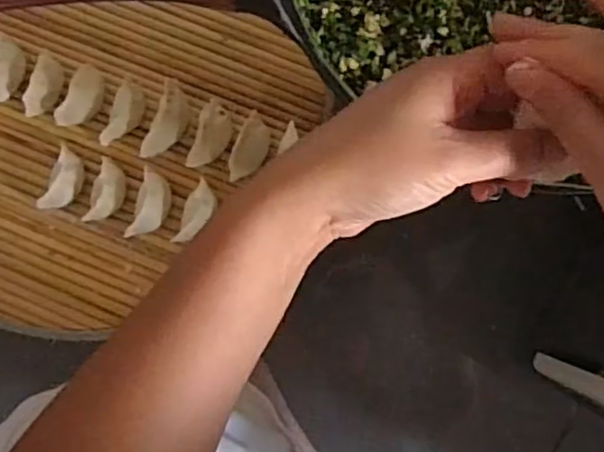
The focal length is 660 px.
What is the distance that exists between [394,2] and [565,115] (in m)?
0.195

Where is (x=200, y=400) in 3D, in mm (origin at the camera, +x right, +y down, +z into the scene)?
(-40, 68, 265)

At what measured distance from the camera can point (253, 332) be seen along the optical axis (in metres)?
0.269

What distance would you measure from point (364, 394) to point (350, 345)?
49mm

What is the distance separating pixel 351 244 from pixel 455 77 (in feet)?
1.403

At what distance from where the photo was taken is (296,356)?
0.663 metres

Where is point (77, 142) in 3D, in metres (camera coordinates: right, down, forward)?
(-0.196, -0.075, 0.572)

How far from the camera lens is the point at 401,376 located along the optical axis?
66.7 centimetres

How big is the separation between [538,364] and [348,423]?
20.6 centimetres

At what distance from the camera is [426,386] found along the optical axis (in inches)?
26.16

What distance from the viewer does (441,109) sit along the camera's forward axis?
0.254 meters

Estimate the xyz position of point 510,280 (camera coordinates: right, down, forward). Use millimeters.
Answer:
(209, 52, 660)

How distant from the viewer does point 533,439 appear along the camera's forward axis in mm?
639

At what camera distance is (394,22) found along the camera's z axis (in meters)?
0.396

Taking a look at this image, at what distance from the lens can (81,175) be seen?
1.826ft

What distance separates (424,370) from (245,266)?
17.77 inches

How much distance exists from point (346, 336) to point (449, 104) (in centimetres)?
44.6

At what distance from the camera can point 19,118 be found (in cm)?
55.7
